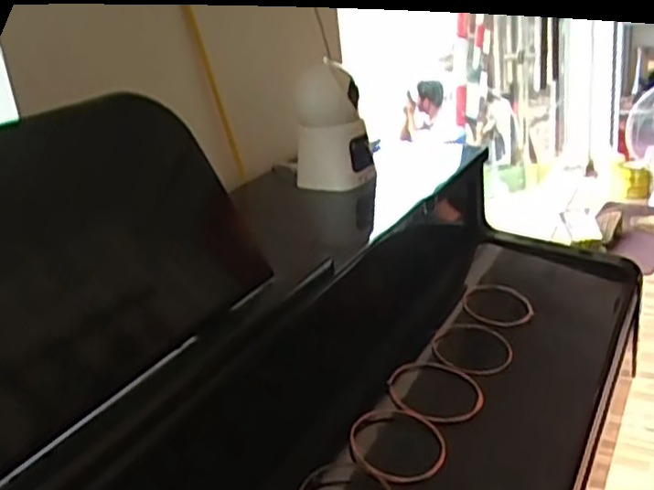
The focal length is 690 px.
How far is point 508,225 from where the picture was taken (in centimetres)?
273.9

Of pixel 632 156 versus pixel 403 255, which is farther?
pixel 632 156

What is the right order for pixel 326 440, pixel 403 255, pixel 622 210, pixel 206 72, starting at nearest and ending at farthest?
pixel 326 440 < pixel 206 72 < pixel 403 255 < pixel 622 210

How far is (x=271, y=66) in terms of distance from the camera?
0.792 meters

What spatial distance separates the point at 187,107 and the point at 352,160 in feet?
0.668

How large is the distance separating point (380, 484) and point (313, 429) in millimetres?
124

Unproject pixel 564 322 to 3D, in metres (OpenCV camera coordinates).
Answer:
(0.274, 0.089, 0.799)

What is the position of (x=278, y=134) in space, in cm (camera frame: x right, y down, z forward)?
(-5.6, -12.7, 79.7)

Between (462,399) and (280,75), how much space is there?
16.42 inches

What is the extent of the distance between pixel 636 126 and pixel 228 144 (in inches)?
77.15

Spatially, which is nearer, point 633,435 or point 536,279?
point 536,279

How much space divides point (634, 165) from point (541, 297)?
199.1cm

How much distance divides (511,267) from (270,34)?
0.384m

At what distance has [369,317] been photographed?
0.765 m

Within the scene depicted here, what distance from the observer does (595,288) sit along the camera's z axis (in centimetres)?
76.2

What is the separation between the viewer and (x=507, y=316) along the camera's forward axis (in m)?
0.722

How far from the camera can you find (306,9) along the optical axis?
2.481ft

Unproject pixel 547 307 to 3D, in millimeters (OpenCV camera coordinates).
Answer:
(255, 72, 802)

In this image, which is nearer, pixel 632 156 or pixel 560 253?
pixel 560 253

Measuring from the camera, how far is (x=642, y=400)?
159.9 centimetres

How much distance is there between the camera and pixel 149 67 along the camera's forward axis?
0.770m

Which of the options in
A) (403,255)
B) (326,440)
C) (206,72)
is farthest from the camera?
(403,255)

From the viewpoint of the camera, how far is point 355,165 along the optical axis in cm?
72.1
